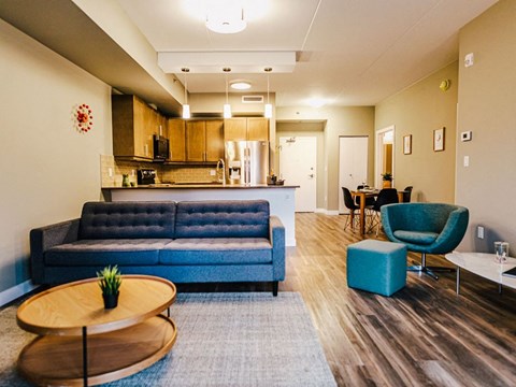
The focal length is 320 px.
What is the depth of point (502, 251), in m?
2.752
